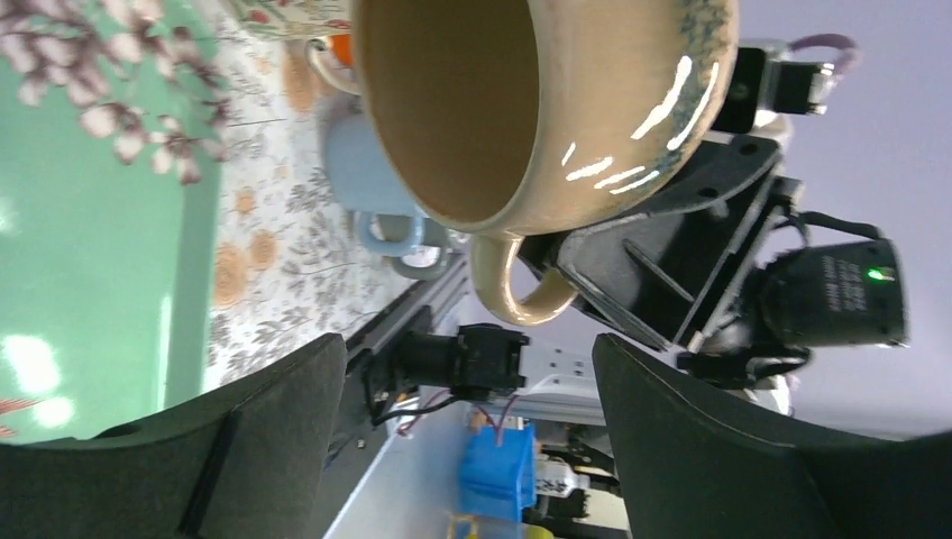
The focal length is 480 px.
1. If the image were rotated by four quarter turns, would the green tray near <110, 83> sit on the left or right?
left
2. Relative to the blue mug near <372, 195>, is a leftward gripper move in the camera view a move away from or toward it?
toward
